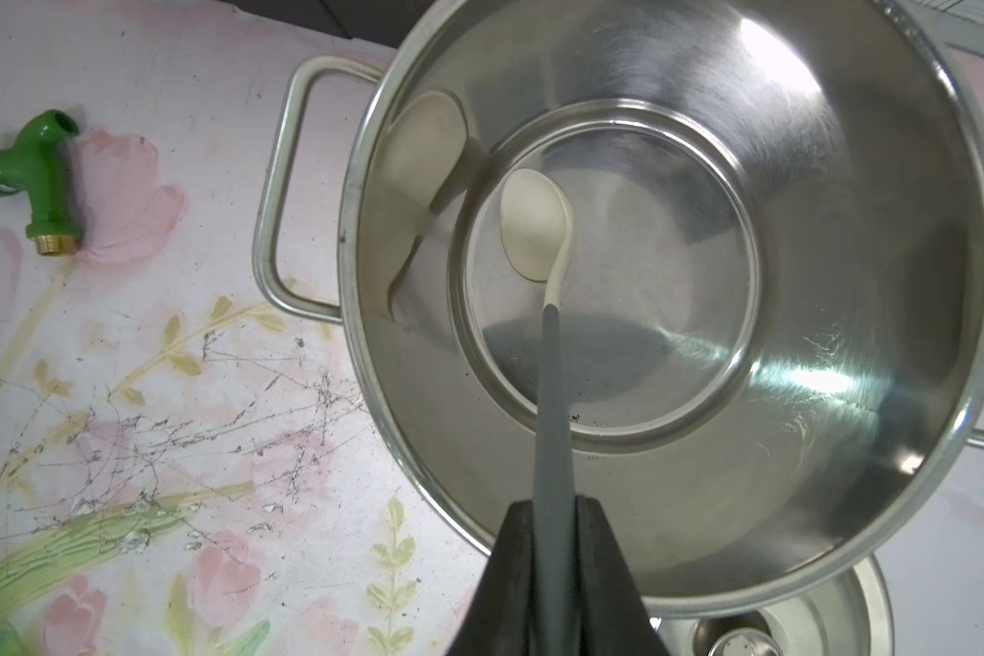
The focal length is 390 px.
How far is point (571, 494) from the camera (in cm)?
8.6
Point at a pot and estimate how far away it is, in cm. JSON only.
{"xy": [744, 112], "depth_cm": 25.5}
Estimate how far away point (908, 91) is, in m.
0.17
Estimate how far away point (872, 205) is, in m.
0.21
